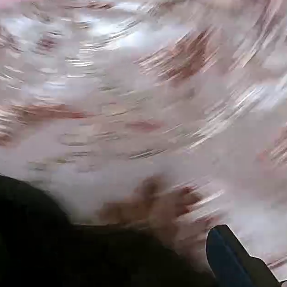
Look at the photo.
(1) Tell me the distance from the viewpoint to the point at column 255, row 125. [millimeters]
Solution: 407 mm
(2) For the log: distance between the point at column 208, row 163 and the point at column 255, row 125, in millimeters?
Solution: 174 mm
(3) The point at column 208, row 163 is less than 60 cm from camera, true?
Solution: Yes
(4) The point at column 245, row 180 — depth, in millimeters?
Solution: 270 mm
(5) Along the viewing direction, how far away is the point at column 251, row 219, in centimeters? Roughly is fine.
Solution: 24 cm
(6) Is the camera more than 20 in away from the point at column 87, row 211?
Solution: No
